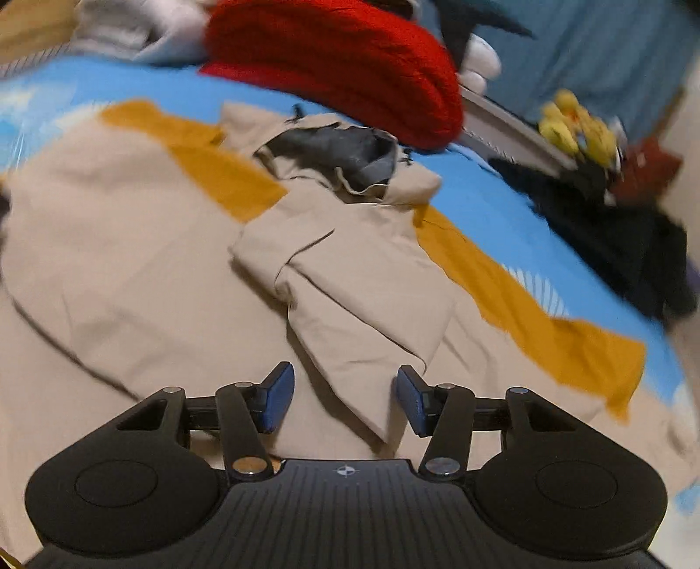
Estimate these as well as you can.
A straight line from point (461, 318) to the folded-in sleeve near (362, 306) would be 13.6 cm long.
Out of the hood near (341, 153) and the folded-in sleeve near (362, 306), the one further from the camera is the hood.
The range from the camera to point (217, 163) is 25.2 cm.
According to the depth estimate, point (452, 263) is 33.0 cm from the camera.
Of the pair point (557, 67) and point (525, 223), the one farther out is point (557, 67).
